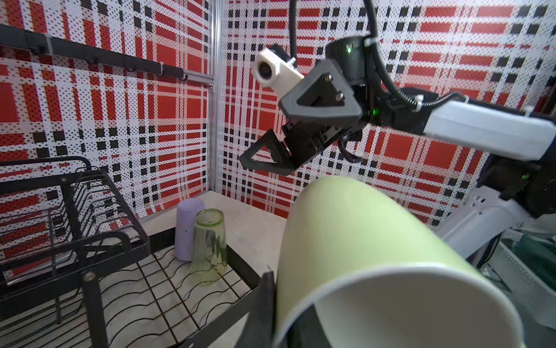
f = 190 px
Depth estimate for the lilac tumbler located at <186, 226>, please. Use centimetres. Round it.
48 cm
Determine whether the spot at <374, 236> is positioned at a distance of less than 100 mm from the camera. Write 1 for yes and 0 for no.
1
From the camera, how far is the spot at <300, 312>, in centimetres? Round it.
6 cm
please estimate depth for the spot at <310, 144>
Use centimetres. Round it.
26 cm
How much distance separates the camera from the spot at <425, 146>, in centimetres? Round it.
60 cm
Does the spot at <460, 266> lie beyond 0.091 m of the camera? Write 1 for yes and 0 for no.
0
